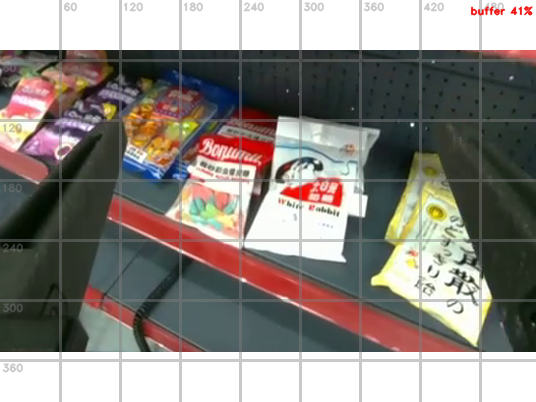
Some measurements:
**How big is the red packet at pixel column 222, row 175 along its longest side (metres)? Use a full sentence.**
At its longest, the red packet at pixel column 222, row 175 measures roughly 0.160 metres.

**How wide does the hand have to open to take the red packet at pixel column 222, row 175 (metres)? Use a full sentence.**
The real width of the red packet at pixel column 222, row 175 is roughly 0.102 metres.

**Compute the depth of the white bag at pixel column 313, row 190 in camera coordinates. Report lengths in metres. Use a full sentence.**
From the lens, the white bag at pixel column 313, row 190 is about 0.582 metres away.

